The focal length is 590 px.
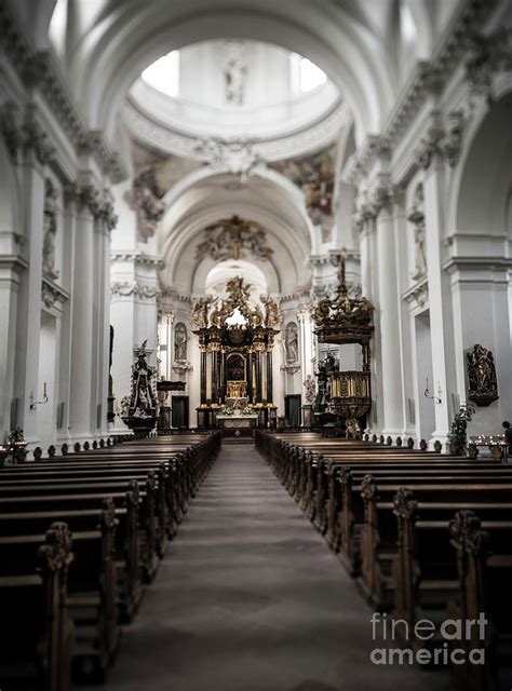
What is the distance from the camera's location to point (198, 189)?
85.2 feet

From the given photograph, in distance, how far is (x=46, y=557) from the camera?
2.14m

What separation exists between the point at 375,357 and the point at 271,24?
878 centimetres

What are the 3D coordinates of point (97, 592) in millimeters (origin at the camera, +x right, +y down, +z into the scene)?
(-836, 1303, 3105)

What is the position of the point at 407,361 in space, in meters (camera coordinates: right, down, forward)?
(3.37, 0.35, 13.06)

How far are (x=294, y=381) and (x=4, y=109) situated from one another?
2149 centimetres

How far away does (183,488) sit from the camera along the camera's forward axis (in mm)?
7395

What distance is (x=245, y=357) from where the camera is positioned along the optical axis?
30219mm

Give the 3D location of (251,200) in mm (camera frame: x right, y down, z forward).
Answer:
(-228, -6810, 27562)

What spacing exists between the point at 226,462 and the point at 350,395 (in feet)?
11.5

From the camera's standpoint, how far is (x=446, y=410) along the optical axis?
1004 centimetres

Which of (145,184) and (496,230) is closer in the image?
(496,230)

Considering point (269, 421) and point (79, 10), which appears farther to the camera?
point (269, 421)

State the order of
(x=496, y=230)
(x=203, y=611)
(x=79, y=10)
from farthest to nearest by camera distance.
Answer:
(x=79, y=10), (x=496, y=230), (x=203, y=611)

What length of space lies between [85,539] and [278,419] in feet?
81.5

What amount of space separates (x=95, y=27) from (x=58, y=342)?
278 inches

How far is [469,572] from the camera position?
243cm

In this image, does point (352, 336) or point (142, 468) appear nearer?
point (142, 468)

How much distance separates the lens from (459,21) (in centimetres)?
914

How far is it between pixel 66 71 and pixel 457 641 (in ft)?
43.9

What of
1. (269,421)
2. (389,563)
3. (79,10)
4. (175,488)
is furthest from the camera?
(269,421)

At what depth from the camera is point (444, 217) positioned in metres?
10.5

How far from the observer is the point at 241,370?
1191 inches
